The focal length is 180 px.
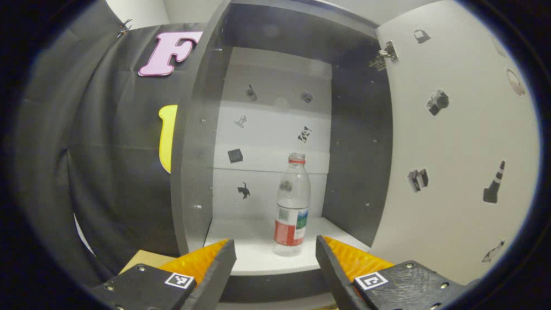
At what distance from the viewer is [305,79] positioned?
56.2 cm

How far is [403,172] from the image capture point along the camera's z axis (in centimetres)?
26.8

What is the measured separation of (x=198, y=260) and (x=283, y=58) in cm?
65.9

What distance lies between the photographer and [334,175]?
52.6 centimetres

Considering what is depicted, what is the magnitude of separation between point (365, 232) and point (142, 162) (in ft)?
2.62

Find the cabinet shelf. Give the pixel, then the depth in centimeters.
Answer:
(254,253), 31.8 centimeters

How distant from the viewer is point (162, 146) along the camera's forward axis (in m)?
0.59

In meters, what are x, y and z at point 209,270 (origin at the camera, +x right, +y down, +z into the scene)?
(-0.044, 0.088, 0.088)

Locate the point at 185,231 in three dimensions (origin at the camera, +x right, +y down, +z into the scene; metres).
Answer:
(-0.129, 0.125, 0.207)

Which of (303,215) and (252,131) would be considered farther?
(252,131)

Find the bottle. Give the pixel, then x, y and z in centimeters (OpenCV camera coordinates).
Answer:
[292, 208], at (2.8, 10.3, 29.0)

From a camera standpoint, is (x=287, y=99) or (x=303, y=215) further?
(x=287, y=99)

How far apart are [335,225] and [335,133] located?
0.33 metres

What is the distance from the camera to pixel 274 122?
0.54 meters

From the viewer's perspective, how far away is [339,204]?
47.5 cm

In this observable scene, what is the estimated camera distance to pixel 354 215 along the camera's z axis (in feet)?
1.30

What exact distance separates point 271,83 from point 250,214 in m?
0.48

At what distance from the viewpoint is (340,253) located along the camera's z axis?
109 millimetres
